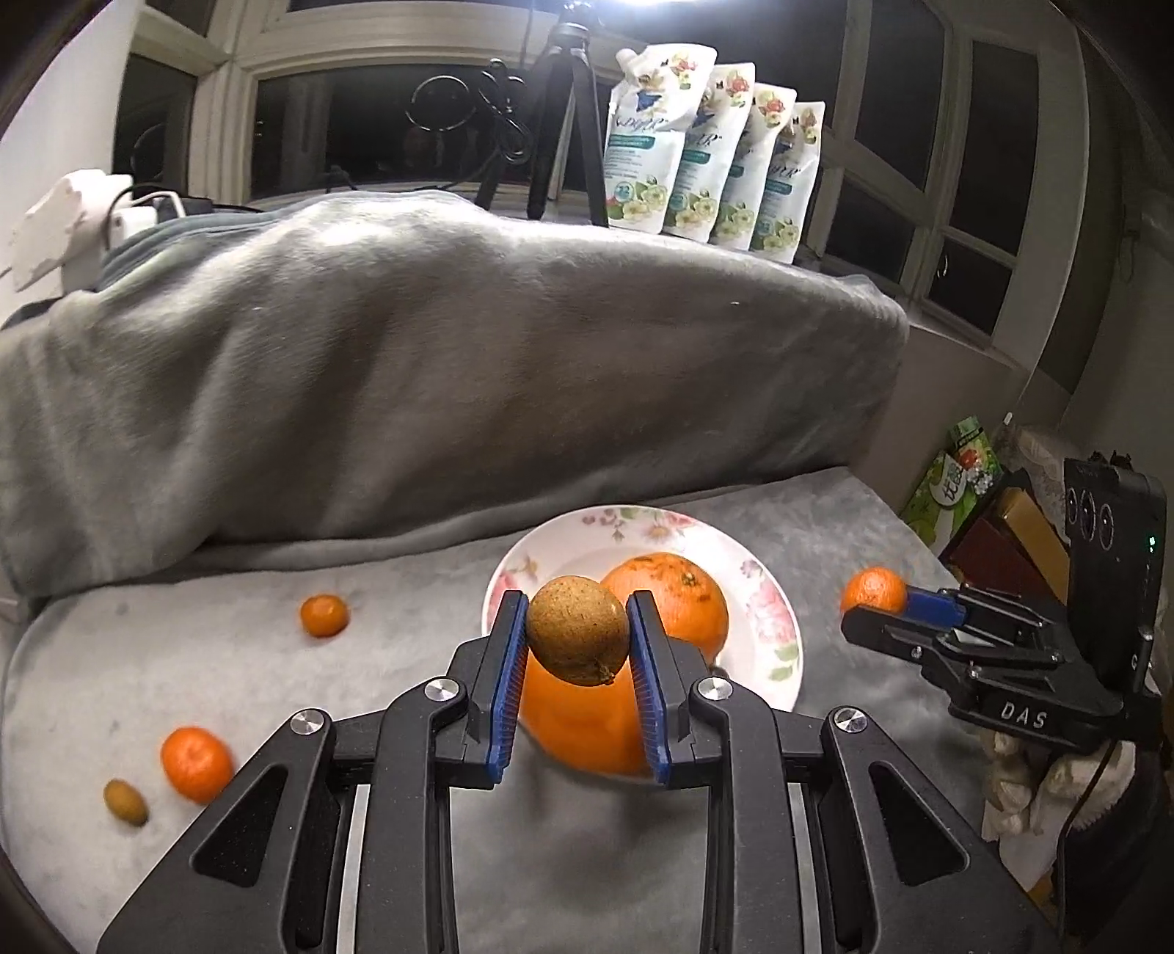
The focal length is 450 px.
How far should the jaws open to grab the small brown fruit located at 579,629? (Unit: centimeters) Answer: ~2.5 cm
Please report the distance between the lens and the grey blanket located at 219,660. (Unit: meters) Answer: ~0.186 m
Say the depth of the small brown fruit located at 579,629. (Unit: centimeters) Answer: ~10.2 cm
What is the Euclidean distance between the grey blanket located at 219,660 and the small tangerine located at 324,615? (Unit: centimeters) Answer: ~7.9 cm
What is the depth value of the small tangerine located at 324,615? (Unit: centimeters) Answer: ~21.5 cm
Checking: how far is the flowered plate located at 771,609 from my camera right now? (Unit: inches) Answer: ~9.9 in
